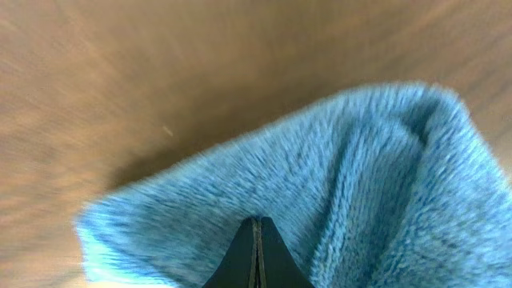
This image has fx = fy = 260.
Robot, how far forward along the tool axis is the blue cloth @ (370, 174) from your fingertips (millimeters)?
Roughly 18 mm.
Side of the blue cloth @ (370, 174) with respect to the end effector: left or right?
Right, I think.
